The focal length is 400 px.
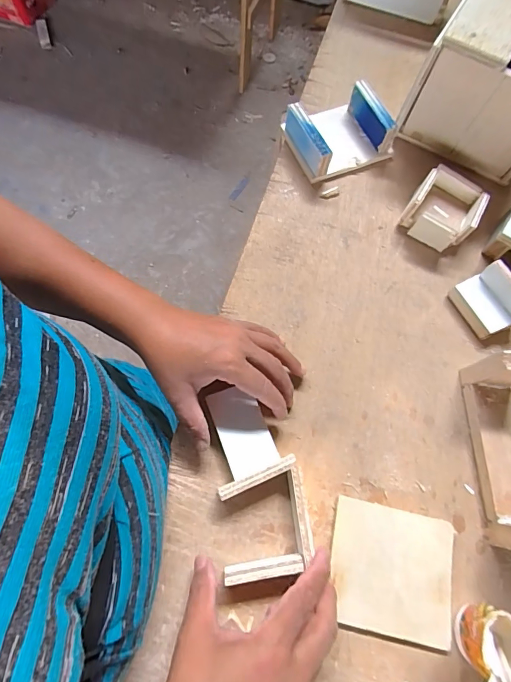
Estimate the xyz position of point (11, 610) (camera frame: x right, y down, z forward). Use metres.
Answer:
(-0.103, 0.111, 0.182)

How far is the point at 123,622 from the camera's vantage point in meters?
0.280

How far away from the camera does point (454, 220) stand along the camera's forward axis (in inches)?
17.35

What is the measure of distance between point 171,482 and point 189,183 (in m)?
1.206

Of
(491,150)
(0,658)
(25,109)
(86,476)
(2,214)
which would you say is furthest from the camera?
(25,109)

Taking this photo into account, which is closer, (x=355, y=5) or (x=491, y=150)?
(x=491, y=150)

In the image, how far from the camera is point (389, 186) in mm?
482

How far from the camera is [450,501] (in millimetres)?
379

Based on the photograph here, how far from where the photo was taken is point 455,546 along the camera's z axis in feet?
1.215

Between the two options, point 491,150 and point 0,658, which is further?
point 491,150

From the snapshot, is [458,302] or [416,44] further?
[416,44]

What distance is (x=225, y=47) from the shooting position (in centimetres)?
154.9

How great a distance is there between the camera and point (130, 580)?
0.285 metres

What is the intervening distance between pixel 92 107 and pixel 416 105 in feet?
4.821

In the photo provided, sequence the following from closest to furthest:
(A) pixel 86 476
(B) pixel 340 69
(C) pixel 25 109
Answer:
(A) pixel 86 476 → (B) pixel 340 69 → (C) pixel 25 109

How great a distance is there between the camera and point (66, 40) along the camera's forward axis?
1.460 metres

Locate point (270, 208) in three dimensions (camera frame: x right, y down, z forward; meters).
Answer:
(0.019, -0.162, 0.462)

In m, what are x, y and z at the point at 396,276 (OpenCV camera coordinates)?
(0.160, -0.076, 0.442)

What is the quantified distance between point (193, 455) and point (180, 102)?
151.8cm

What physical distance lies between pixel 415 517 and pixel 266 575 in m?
0.141

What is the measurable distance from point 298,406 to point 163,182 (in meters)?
1.179

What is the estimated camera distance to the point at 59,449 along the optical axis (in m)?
0.202

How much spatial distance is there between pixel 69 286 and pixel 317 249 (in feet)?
0.863
